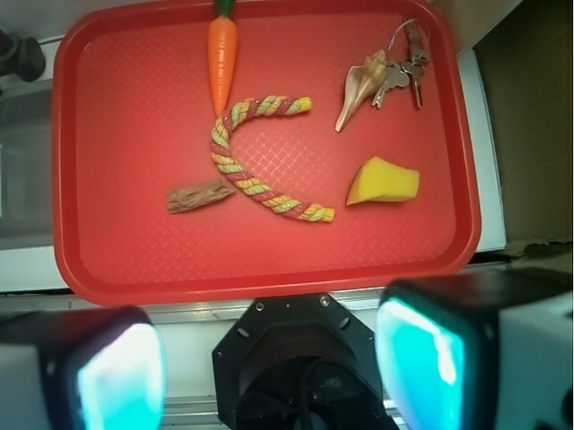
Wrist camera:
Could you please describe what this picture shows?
The picture looks down on a tray holding a carrot, a twisted rope, a seashell, some keys, a brown piece that looks like wood or bark and a yellow block-like object, with the gripper's fingers at the bottom edge.

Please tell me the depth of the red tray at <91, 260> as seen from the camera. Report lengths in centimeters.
27.3 cm

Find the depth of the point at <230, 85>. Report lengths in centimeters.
28.6 cm

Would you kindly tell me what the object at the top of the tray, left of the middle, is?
It is an orange carrot with a green top, which may be a toy.

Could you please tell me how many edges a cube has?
A cube has twelve edges.

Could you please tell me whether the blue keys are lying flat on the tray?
The keys are actually silver rather than blue, and they are on the tray near its top right corner.

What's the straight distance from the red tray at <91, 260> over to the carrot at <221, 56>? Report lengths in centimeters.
22.9 cm

